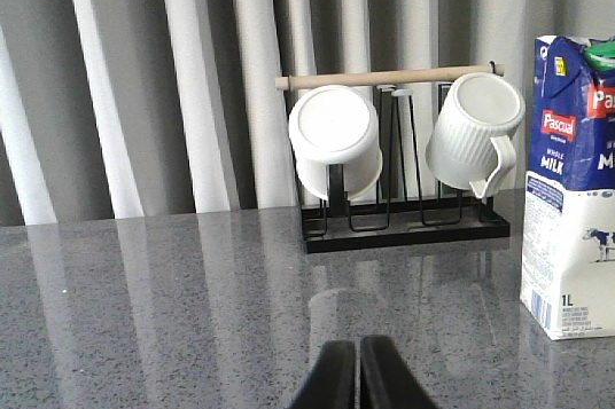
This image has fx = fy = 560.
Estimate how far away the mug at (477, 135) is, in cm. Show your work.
Actual size ~ 11.7 cm
Opposite edges: (457, 188), (501, 78)
Size in pixels = sqrt((501 - 457)**2 + (188 - 78)**2) = 118 px
Depth = focal length * actual size / size in pixels = 560 * 11.7 / 118 = 55.5 cm
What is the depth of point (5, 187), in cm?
73.6
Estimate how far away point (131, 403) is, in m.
0.346
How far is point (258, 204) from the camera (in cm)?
76.4
